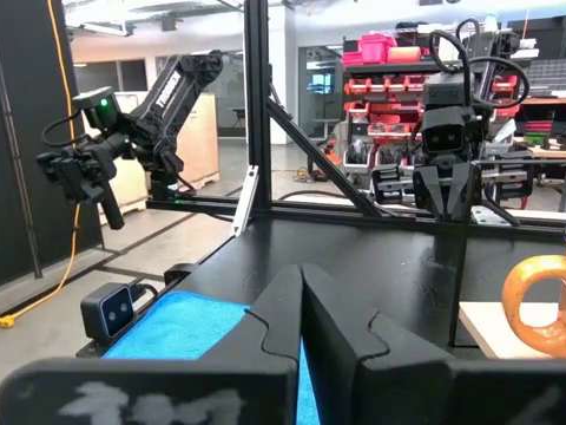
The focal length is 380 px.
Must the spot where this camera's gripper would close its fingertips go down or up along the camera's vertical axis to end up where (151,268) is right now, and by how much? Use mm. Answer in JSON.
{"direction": "down", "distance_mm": 309}

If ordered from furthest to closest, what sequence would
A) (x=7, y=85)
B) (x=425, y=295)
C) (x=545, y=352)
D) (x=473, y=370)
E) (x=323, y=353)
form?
(x=7, y=85) → (x=425, y=295) → (x=545, y=352) → (x=323, y=353) → (x=473, y=370)

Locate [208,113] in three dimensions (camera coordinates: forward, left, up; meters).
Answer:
(3.640, 0.735, 0.957)

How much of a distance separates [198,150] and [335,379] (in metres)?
3.73

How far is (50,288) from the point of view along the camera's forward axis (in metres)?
1.99

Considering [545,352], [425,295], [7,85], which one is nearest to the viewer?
[545,352]

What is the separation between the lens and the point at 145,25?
435.2 cm

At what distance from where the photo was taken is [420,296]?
46.6 centimetres

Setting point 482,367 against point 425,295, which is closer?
point 482,367

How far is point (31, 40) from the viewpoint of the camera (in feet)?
6.80

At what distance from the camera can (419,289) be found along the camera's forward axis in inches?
18.94

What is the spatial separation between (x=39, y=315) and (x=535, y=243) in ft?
6.52

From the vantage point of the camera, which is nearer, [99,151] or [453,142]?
[453,142]

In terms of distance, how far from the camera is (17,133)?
6.660 ft

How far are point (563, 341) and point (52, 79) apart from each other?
2.65 meters

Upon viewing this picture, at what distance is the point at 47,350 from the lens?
59.46 inches

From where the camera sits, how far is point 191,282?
501 millimetres

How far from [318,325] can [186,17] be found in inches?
194.48

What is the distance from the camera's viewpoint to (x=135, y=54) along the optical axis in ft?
14.43

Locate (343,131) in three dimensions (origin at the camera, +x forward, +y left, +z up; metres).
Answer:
(2.321, -0.363, 0.490)

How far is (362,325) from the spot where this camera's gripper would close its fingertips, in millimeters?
43

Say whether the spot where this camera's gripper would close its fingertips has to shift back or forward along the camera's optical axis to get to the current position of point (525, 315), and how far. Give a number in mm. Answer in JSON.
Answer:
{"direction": "forward", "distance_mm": 238}

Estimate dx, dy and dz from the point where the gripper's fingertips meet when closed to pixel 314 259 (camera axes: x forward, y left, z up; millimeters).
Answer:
(460, -42, -51)

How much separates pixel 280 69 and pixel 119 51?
1936 millimetres

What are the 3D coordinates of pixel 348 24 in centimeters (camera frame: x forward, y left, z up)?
(418.6, -71.1, 206.7)

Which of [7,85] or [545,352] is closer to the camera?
[545,352]

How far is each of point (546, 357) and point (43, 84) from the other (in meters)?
2.61
